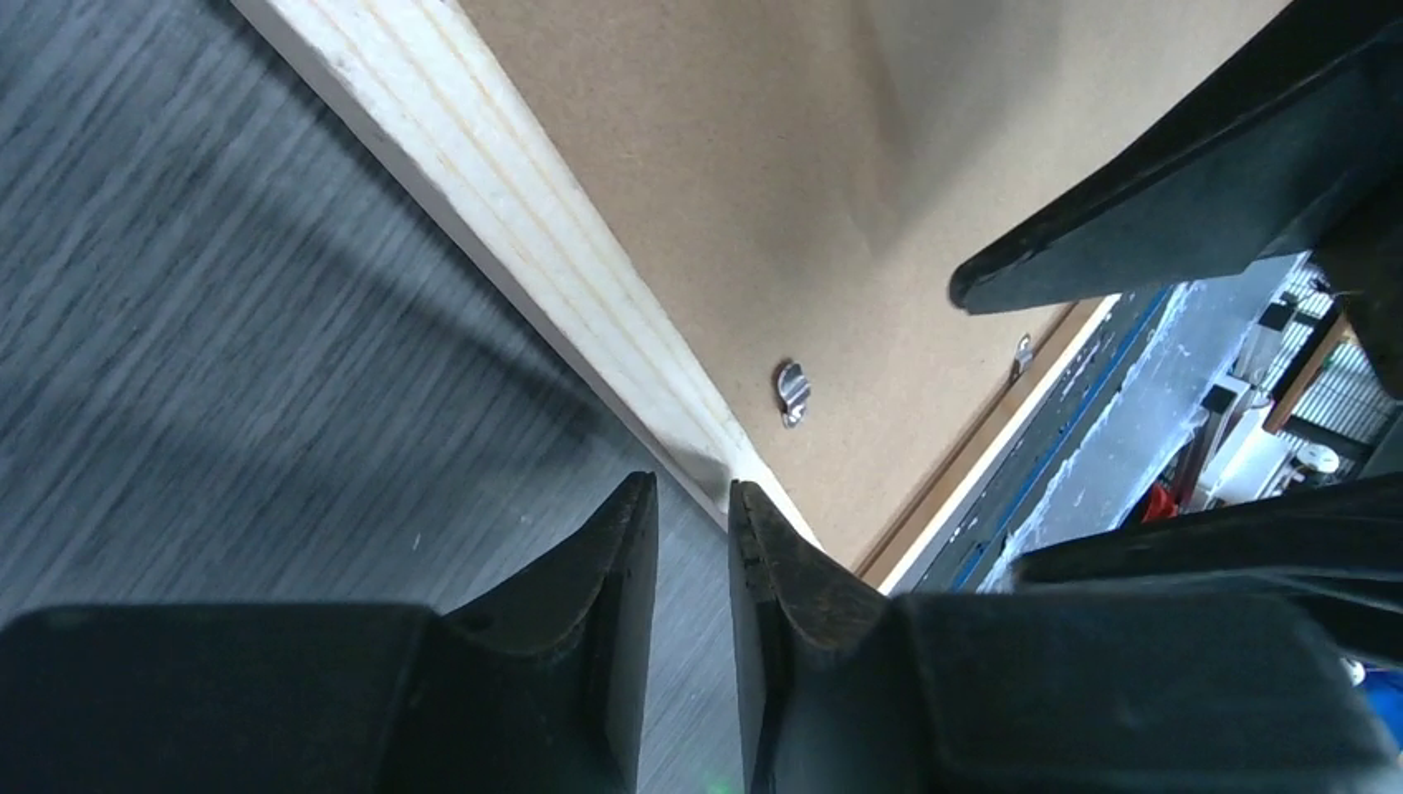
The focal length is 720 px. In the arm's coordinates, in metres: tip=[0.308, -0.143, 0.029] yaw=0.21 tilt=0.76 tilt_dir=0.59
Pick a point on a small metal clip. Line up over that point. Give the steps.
Small metal clip: at (791, 384)
Where the gripper would land: (688, 487)
Offset right in the image: about 0.038 m
Offset up in the image: about 0.004 m
Image right, in the arm's axes = (cos(yaw), sin(yaw)) = (cos(0.21), sin(0.21)) = (0.978, 0.208)
Image up, in the arm's axes = (-sin(yaw), cos(yaw)) = (-0.208, 0.978)
Move = offset right * image right + offset up * image up = 0.038 * (0.978, 0.208) + 0.004 * (-0.208, 0.978) = (0.036, 0.012) m
Goal = tip + move = (0.308, -0.143) + (0.036, 0.012) = (0.344, -0.131) m
Length of the move = sqrt(0.036^2 + 0.012^2) = 0.038 m
Lined up to begin with (within 0.02 m)? 0.038 >= 0.02, so no
